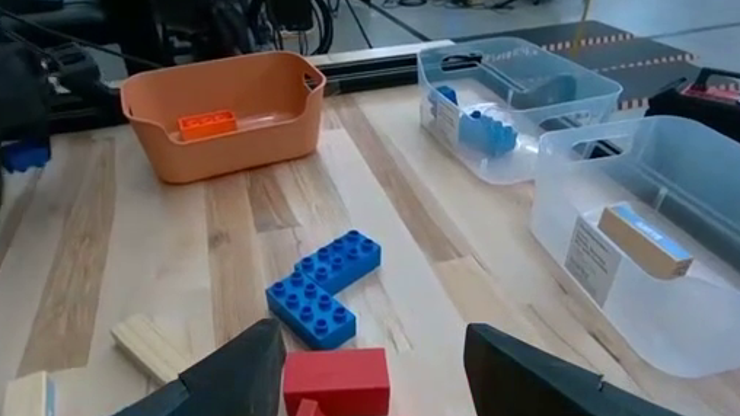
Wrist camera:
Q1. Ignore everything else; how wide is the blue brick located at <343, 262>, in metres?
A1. 0.036 metres

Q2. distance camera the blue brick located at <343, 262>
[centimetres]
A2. 36.6 centimetres

